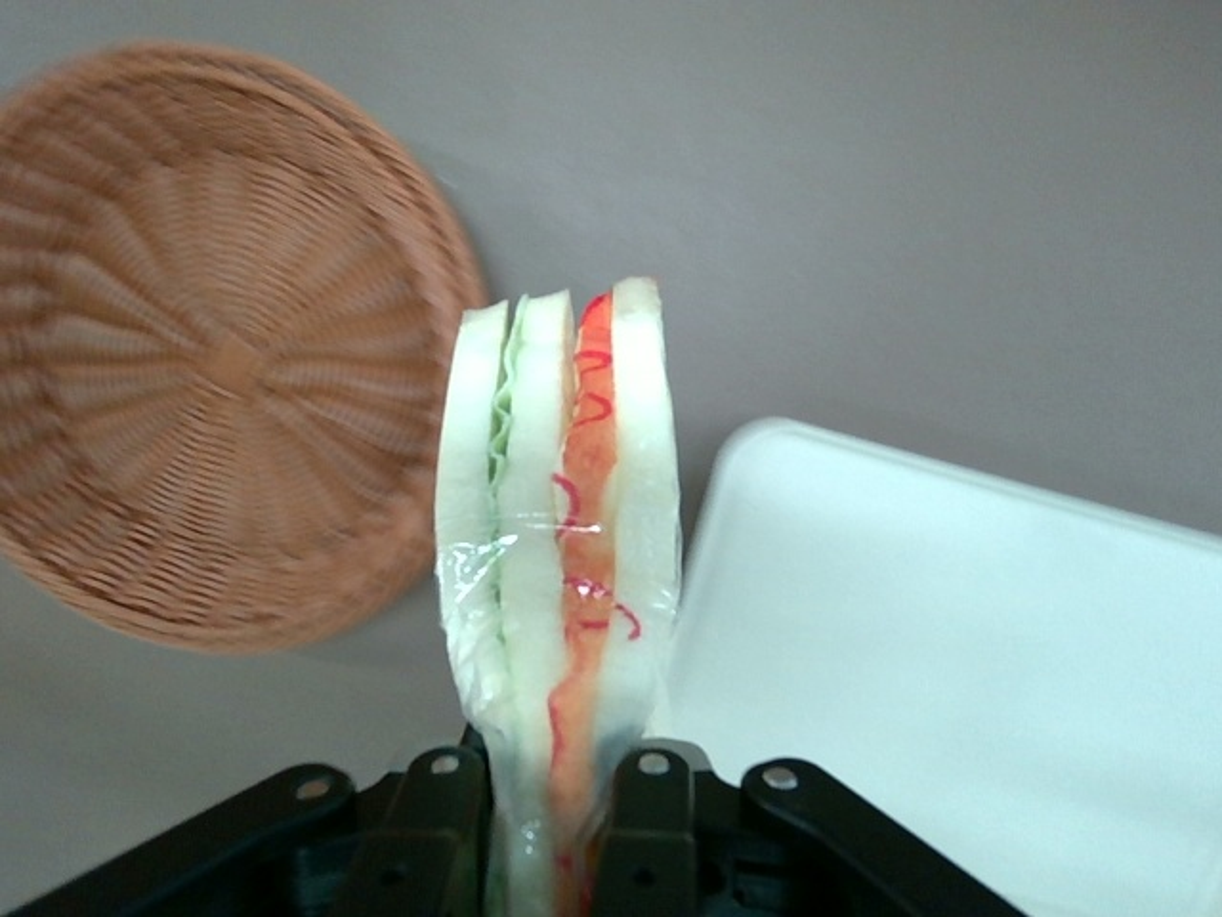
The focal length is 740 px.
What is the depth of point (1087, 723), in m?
0.44
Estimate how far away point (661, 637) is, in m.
0.14
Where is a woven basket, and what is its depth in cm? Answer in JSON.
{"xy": [239, 277], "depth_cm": 39.0}
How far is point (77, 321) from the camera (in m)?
0.40
